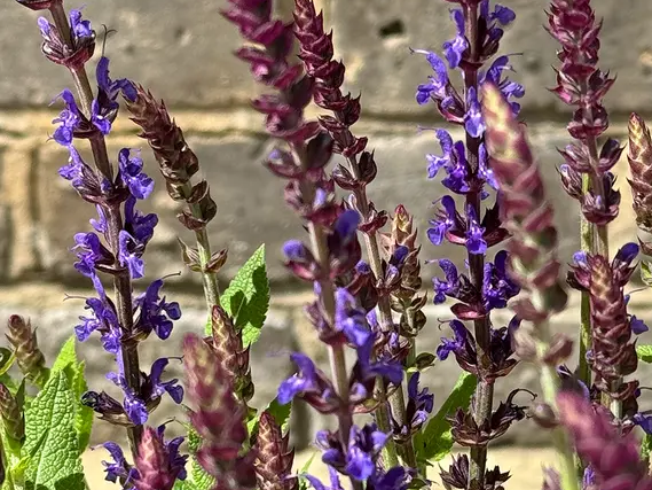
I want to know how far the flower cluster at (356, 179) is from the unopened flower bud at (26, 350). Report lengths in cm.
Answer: 14.6 centimeters
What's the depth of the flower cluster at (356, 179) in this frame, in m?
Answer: 0.548 meters
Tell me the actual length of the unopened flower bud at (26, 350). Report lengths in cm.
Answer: 2.8 centimeters
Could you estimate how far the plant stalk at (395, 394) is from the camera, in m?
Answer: 0.561 meters
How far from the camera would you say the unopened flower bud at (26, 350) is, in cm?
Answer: 60.8 centimeters
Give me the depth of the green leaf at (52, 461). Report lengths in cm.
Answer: 54.3 centimeters
